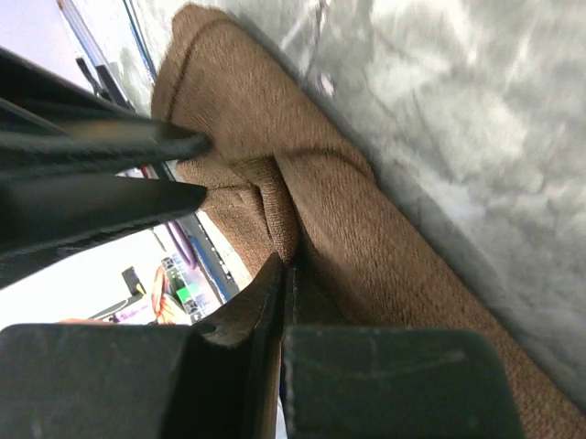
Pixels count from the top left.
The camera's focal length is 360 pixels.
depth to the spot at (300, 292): 10.0 cm.
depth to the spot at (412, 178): 8.5 cm.
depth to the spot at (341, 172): 9.5 cm.
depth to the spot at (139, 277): 231.6 cm.
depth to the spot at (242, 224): 15.1 cm.
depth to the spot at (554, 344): 7.2 cm.
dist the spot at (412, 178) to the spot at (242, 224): 8.4 cm.
